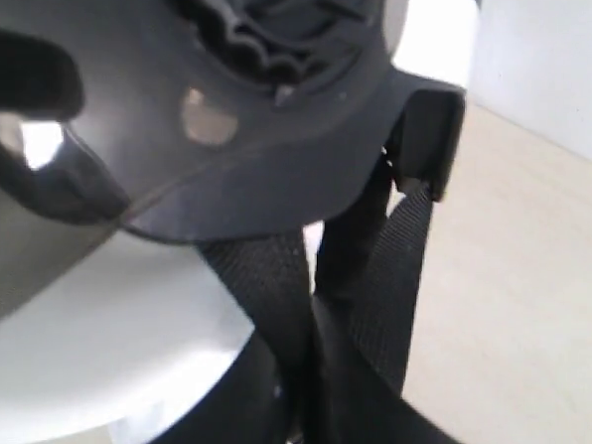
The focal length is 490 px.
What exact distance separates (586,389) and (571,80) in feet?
0.951

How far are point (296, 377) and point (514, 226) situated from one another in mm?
396

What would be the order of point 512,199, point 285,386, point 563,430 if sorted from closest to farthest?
point 285,386 < point 563,430 < point 512,199

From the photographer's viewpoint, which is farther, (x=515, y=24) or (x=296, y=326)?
(x=515, y=24)

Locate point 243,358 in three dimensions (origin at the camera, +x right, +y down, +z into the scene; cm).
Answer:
(-0.9, 2.4, 8.9)

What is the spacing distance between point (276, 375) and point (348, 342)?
0.058 ft

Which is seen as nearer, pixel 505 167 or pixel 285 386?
pixel 285 386

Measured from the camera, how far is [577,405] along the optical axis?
32.8 cm

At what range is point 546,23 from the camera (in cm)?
46.0

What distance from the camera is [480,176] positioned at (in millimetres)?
493

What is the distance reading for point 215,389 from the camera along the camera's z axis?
8.0cm

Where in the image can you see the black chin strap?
(271,283)

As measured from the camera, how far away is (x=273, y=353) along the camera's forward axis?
90mm

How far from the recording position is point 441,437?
2.60 inches

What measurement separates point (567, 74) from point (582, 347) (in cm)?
26.3

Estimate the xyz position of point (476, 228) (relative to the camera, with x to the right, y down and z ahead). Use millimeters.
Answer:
(163, 6, 444)

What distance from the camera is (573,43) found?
1.471 feet

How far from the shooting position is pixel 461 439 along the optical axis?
32.0cm
